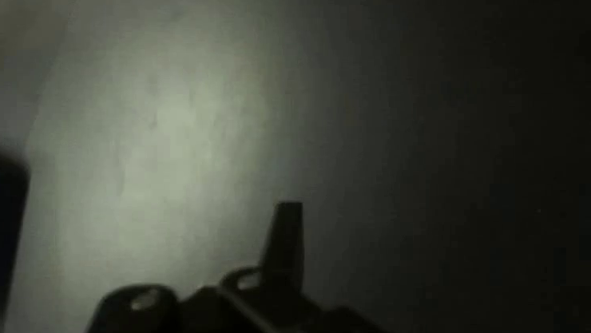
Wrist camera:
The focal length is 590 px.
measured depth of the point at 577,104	38.5 cm.
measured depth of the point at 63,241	53.5 cm.
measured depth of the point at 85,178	52.7 cm.
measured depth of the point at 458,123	41.4 cm.
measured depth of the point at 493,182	40.5 cm.
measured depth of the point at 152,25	50.6 cm.
